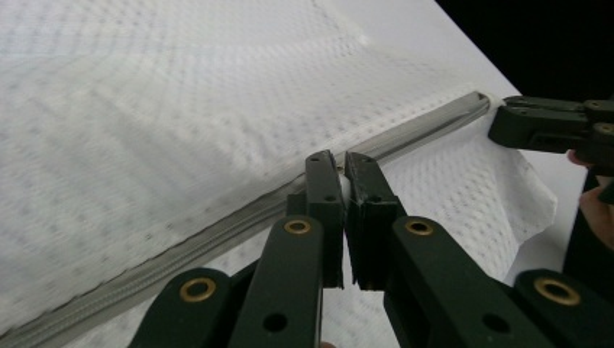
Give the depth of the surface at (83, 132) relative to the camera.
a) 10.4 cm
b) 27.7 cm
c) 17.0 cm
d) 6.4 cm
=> a) 10.4 cm
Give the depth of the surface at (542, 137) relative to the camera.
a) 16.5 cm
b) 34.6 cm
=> a) 16.5 cm
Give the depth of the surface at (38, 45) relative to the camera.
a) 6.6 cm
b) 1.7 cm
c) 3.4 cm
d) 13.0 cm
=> d) 13.0 cm
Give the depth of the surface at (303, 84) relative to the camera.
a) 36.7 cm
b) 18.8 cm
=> b) 18.8 cm
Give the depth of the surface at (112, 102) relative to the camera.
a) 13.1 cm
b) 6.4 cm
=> a) 13.1 cm
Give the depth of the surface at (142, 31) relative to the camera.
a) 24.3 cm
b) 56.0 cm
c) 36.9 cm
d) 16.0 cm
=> d) 16.0 cm
